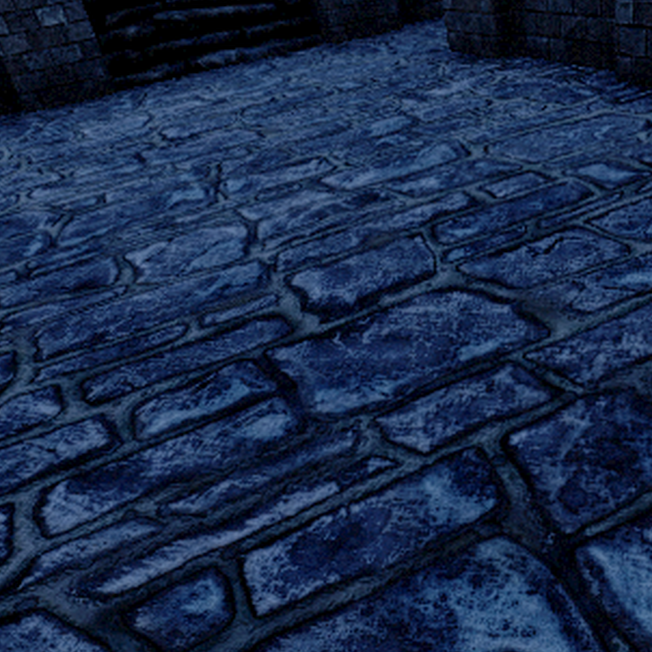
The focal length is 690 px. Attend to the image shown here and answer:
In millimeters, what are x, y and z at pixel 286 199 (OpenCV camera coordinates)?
(-194, -706, 4261)

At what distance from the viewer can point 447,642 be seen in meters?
1.37

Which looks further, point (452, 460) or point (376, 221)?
point (376, 221)

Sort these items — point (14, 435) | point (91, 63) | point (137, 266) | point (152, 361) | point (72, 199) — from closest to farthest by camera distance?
point (14, 435)
point (152, 361)
point (137, 266)
point (72, 199)
point (91, 63)

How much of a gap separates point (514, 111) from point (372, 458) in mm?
3790

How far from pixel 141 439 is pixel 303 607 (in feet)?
3.26

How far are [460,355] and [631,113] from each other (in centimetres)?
297

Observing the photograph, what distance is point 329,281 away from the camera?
312 cm

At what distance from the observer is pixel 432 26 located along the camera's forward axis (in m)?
9.35

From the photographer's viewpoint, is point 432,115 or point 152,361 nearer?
point 152,361

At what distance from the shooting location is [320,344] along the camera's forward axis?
2.65m

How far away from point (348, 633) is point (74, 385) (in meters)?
1.70

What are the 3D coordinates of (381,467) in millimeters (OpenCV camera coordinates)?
(161, 407, 1933)

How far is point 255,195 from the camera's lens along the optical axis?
4.45 metres

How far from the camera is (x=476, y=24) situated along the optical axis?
6954 millimetres

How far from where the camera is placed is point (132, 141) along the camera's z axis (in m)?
6.48

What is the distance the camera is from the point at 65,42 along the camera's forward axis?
8.70 m

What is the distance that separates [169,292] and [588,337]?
77.1 inches

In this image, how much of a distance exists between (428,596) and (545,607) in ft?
0.87

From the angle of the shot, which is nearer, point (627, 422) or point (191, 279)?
point (627, 422)

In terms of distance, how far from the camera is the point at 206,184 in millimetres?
4873

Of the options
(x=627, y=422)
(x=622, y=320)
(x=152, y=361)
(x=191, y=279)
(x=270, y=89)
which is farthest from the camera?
(x=270, y=89)

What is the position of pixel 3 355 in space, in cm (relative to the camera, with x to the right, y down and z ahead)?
(-130, 15, 318)
